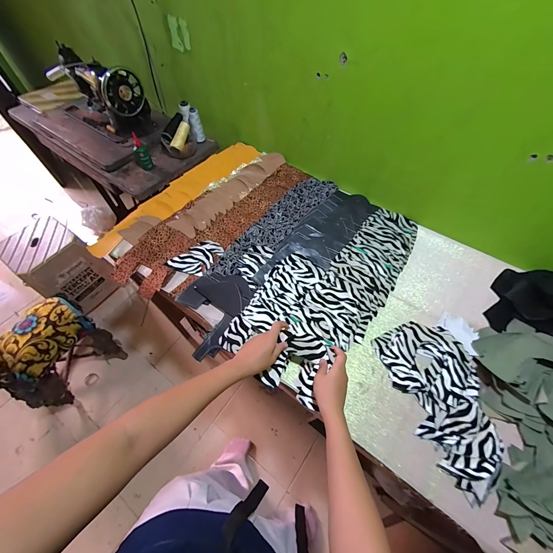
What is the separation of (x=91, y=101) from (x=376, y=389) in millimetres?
1491

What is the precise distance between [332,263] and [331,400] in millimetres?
353

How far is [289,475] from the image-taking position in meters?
1.087

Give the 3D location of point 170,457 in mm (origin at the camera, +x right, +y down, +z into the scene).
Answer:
(-439, 749, 1091)

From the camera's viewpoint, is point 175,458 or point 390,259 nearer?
point 390,259

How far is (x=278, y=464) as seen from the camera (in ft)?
3.659

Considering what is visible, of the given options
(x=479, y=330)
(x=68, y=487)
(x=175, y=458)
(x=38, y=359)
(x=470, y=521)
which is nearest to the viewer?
(x=68, y=487)

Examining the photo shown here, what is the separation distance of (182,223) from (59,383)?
89.4cm

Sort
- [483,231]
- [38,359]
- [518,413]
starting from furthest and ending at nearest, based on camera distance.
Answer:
[38,359] > [483,231] > [518,413]

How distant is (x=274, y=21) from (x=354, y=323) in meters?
0.775

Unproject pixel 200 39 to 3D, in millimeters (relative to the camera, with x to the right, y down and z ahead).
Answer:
(-249, -774, 863)

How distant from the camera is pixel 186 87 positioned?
1.017m

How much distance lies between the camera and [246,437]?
1167mm

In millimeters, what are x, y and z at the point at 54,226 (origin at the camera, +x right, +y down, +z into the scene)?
(-1072, -243, 1275)

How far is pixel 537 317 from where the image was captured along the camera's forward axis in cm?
59.9

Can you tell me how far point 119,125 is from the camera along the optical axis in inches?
40.16

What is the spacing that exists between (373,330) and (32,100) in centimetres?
170.6

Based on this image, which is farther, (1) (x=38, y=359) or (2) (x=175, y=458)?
(2) (x=175, y=458)

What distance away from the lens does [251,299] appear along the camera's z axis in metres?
0.641

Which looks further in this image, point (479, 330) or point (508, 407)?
point (479, 330)

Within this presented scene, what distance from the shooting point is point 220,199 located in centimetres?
84.1

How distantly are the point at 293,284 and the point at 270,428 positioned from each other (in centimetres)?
84.8

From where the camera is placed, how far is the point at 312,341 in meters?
0.553
